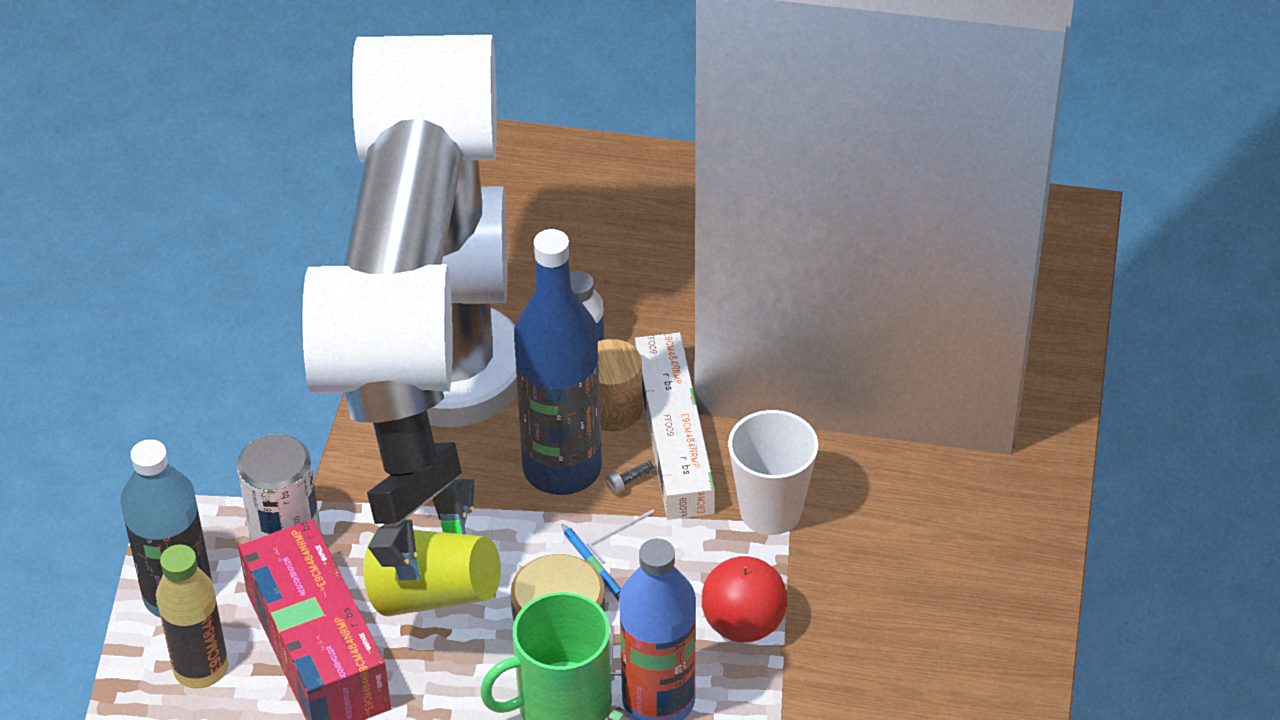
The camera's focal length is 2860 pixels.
<question>How far is the pen at [591, 560] from where the picture was taken?</question>
<answer>2.63 m</answer>
<question>Who's farther from the camera here, point [29, 615] or the box at [314, 625]?</question>
<answer>point [29, 615]</answer>
<question>Is the camera more than 2 m away from the cylinder at [619, 384]? (Y/N)</question>
<answer>Y</answer>
<question>How far is the cup at [441, 572] from me, looking through this camera?</question>
<answer>2.47 m</answer>
<question>Can you measure the cylinder at [619, 384] to the box at [314, 625]?</question>
<answer>0.39 m</answer>
<question>Guess how far point [497, 670] is from the lens.</question>
<answer>2.46 m</answer>
<question>Find the distance between point [947, 416] and the camera.</question>
<answer>2.70 m</answer>
<question>Find the distance between point [502, 660] and the camera.</question>
<answer>2.46 m</answer>
